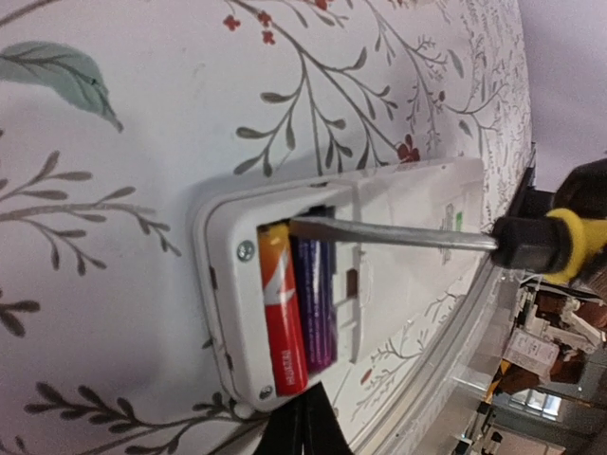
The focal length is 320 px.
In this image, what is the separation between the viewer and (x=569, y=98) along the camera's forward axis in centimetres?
39.1

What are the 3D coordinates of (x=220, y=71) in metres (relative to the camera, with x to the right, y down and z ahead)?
(-0.017, -0.032, 0.062)

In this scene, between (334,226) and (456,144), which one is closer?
(334,226)

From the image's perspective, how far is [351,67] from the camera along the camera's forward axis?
0.297 ft

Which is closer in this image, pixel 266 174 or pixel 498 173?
pixel 266 174

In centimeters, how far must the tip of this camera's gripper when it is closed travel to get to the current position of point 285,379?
2.9

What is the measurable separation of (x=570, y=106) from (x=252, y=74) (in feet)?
1.97

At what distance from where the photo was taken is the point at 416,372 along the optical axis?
0.579 feet

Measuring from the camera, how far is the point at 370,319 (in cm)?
9.2

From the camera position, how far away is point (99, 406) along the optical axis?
0.05 metres

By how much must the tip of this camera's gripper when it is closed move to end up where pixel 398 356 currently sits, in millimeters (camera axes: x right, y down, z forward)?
(49, 16, 56)

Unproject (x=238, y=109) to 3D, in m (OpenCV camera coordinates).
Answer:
(-0.014, -0.025, 0.067)

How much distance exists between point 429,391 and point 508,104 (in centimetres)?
28.2

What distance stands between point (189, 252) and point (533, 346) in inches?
32.68

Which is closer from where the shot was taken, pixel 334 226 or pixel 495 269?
pixel 334 226

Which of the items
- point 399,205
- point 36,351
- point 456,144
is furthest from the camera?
point 456,144

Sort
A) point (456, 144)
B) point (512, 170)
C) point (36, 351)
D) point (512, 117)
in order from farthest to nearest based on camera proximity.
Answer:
point (512, 170) → point (512, 117) → point (456, 144) → point (36, 351)

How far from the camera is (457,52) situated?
0.15 m

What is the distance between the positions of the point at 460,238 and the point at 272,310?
4.4 cm

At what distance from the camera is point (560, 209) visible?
6.3 cm

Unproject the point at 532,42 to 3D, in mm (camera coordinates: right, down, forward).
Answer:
(380, -297, 379)

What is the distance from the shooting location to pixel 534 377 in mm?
3289

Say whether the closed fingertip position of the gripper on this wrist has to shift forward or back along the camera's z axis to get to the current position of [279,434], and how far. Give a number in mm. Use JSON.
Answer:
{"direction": "back", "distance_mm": 32}

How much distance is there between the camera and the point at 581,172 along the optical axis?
5.8cm

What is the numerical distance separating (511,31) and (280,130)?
0.40m

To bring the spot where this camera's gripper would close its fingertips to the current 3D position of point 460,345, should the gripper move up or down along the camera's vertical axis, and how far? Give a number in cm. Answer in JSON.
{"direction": "down", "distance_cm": 5.0}

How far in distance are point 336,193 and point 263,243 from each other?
0.82 inches
